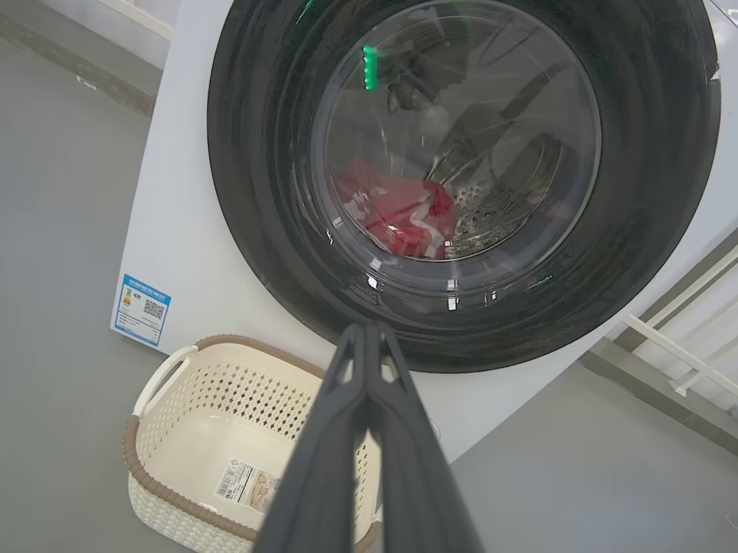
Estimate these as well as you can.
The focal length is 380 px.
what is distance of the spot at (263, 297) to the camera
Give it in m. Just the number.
0.48

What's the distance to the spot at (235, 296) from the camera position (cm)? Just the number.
48

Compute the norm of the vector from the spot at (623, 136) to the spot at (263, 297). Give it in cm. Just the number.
43

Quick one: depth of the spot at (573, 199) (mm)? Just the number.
377

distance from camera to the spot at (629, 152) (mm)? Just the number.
324

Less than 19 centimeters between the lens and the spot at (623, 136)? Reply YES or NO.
NO

